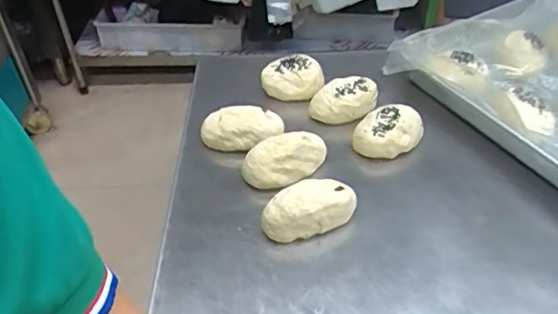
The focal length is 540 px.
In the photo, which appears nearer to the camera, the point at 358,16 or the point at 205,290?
the point at 205,290

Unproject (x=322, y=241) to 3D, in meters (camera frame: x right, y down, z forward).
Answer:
(0.047, 0.093, 0.595)

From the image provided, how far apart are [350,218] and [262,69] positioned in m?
0.283

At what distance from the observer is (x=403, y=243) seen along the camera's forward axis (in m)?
0.578

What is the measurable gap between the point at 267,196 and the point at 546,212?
1.017 feet

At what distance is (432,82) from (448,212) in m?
0.207

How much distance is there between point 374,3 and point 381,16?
0.215ft

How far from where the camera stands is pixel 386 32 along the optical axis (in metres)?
2.164

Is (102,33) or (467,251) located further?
(102,33)

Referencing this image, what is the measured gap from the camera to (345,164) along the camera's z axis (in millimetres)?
693

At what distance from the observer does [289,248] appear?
590 mm

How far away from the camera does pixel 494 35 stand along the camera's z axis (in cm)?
80.8

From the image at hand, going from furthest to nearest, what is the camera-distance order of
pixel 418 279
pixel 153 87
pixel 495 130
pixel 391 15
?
pixel 153 87, pixel 391 15, pixel 495 130, pixel 418 279

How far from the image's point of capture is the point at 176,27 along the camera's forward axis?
239.1 centimetres

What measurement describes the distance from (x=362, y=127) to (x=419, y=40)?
20.6 cm

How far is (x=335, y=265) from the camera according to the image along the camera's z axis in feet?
1.861

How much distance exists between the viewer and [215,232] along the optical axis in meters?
0.594

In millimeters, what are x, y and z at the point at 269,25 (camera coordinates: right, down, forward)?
(-36, -499, 2035)

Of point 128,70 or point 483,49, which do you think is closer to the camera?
point 483,49

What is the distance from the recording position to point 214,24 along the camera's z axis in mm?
2343

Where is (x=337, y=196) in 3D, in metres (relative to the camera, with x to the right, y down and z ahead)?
(0.062, 0.042, 0.582)

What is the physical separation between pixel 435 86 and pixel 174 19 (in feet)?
6.076

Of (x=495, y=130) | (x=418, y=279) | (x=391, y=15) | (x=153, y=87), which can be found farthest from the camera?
(x=153, y=87)
